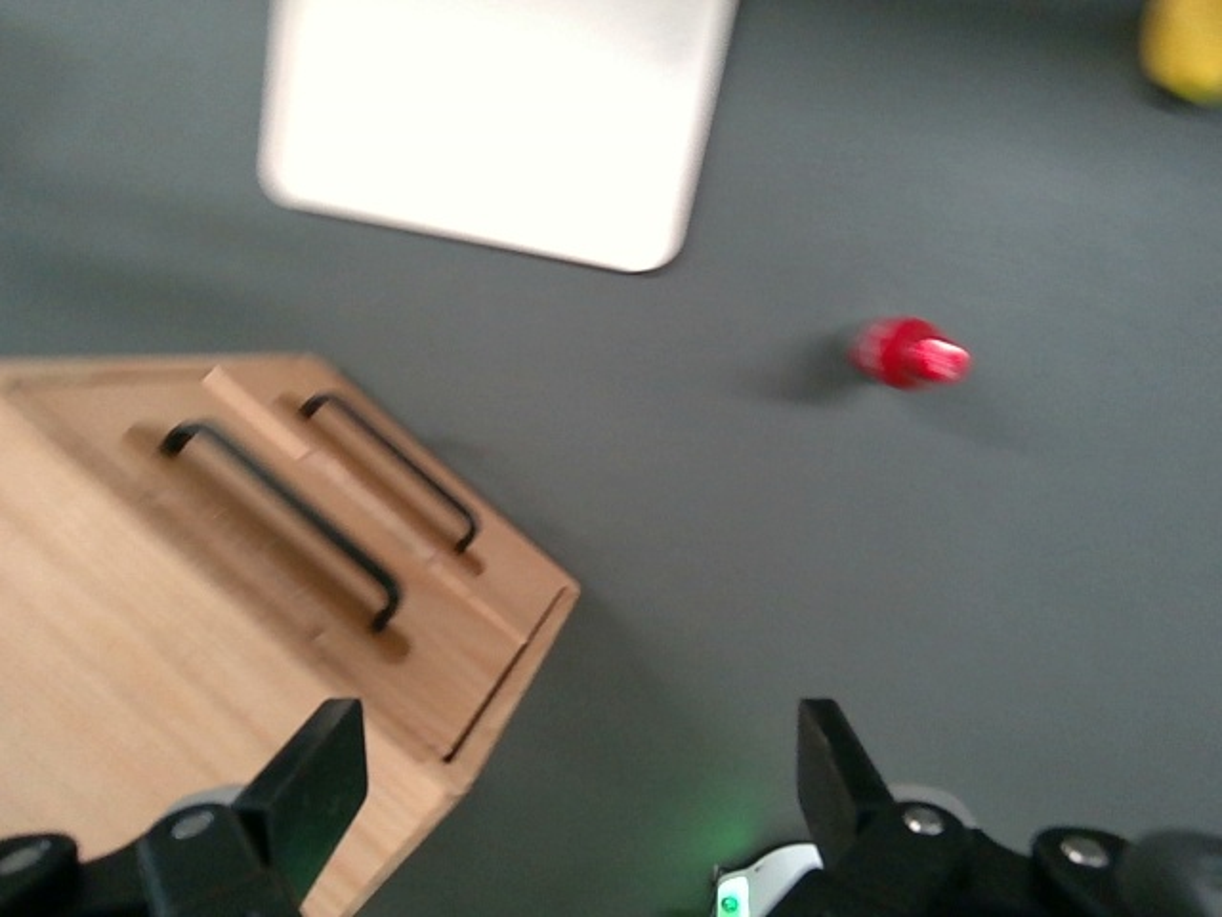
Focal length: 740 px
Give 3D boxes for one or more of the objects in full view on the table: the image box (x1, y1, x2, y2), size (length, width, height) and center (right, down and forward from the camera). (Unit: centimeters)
1. red bottle: [852, 317, 972, 388]; [4.6, 4.2, 18.7]; [20.9, -8.0, 54.3] cm

